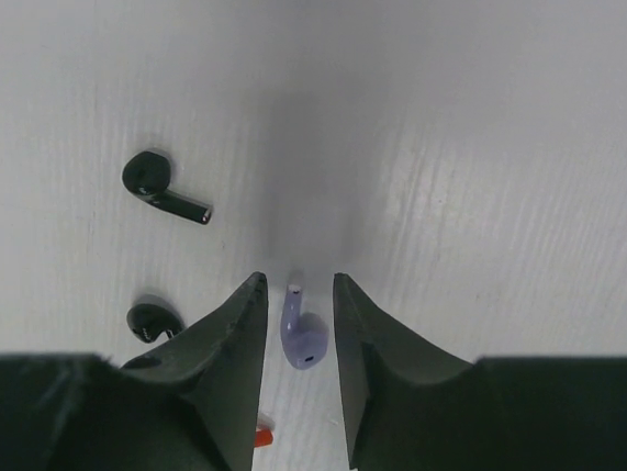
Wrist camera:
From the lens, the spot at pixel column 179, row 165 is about 0.15 meters away.
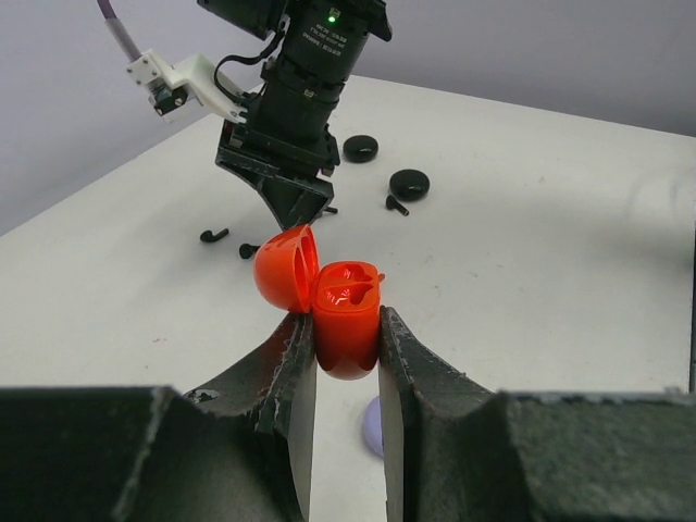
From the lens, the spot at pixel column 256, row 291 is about 0.42 meters away.
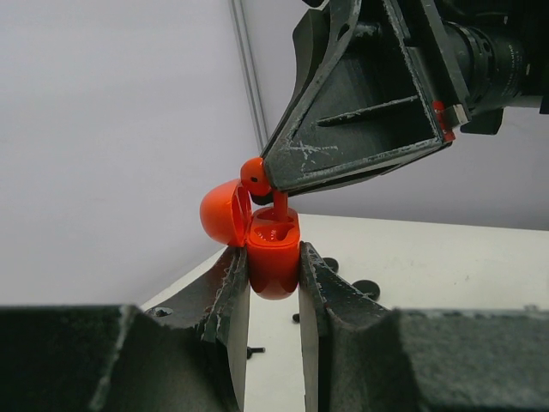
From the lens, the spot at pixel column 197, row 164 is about 0.80 meters away.
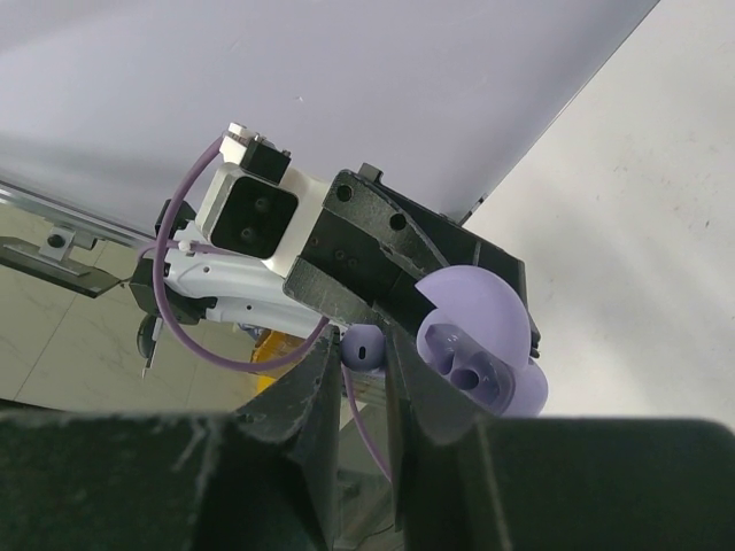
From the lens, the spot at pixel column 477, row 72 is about 0.66 meters away.
